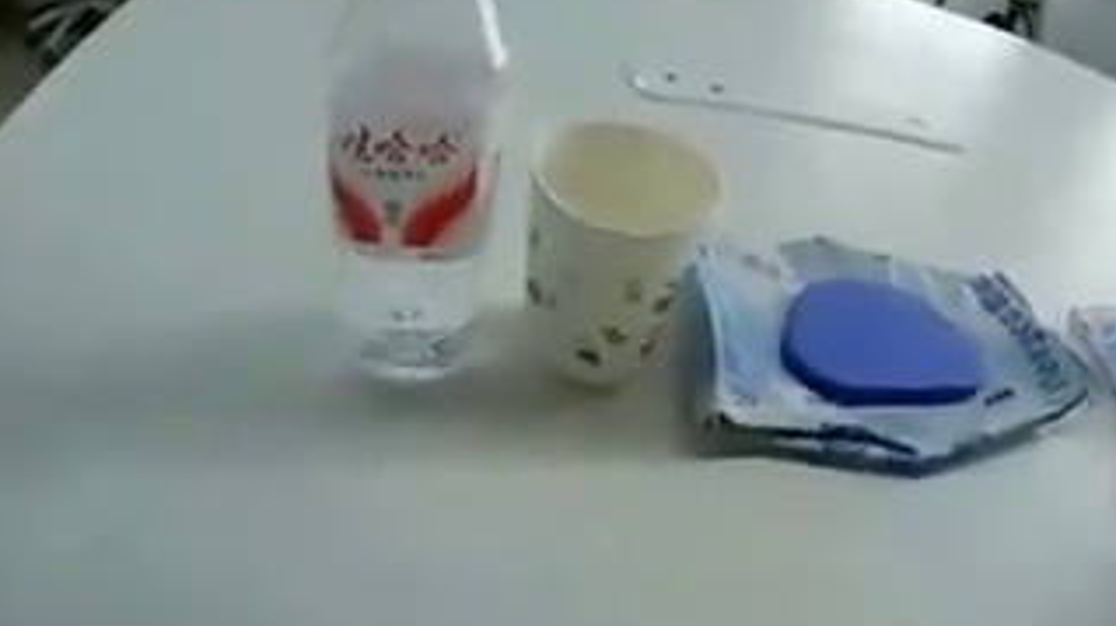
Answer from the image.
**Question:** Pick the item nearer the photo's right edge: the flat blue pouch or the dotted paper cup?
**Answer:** the flat blue pouch

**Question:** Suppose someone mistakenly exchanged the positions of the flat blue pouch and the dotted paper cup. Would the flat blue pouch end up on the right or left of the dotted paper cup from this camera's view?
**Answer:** left

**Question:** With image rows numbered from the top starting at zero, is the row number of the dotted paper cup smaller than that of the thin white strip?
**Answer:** no

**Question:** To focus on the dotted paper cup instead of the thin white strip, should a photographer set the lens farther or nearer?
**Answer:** nearer

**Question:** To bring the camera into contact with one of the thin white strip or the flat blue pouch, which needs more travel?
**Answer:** the thin white strip

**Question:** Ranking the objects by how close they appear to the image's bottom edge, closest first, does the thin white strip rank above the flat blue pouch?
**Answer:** no

